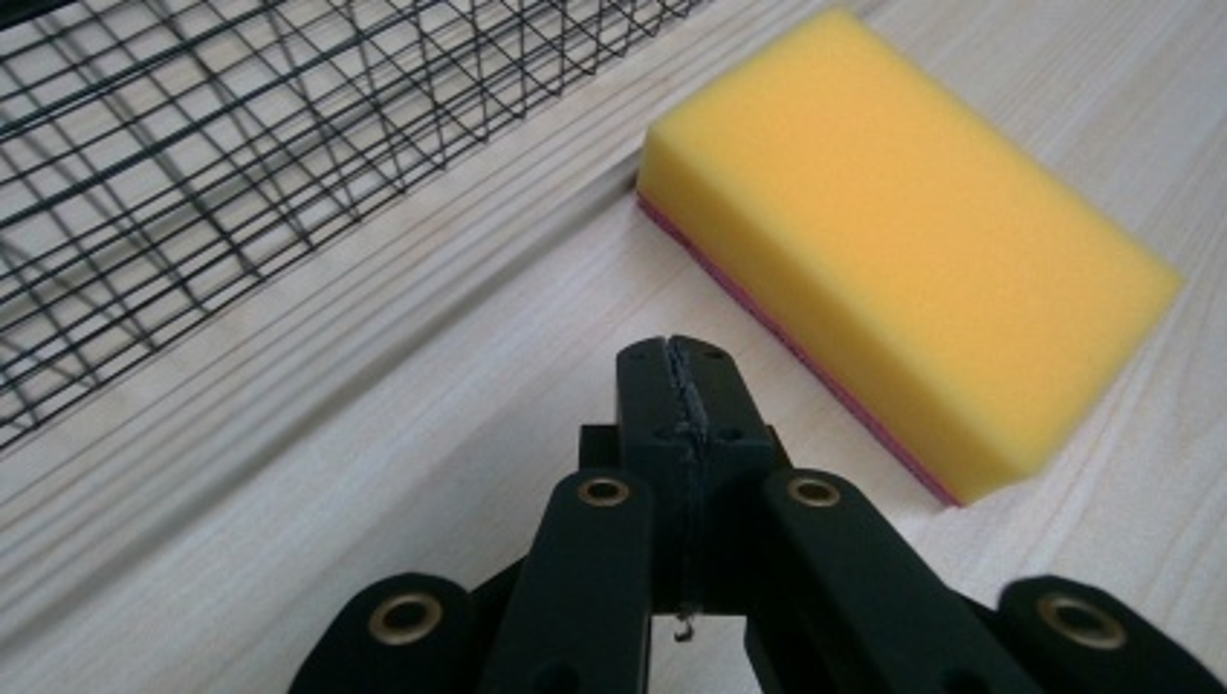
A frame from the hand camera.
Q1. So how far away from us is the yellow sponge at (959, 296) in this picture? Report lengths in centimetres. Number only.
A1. 13.5

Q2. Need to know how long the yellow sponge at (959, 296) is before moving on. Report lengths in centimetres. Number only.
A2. 10.8

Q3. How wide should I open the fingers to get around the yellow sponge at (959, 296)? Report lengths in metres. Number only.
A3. 0.073

